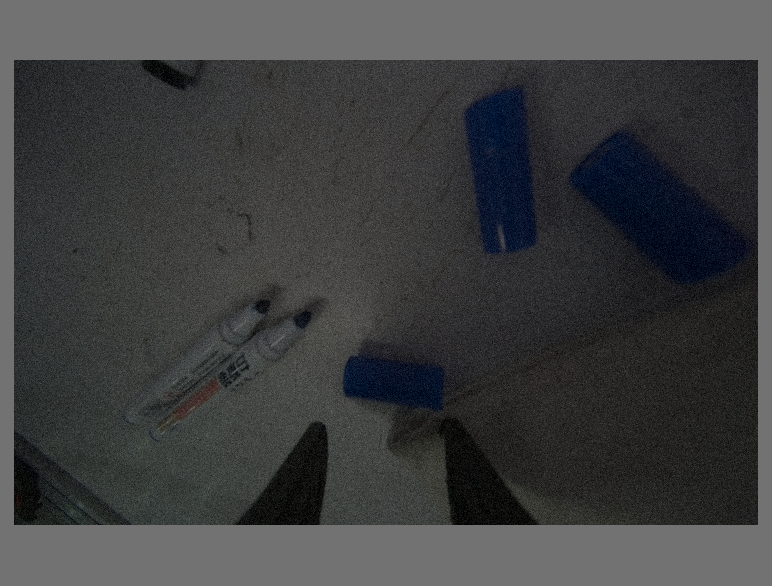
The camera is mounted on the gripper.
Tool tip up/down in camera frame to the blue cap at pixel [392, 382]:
Up
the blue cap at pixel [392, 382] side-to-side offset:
Right 0.5 centimetres
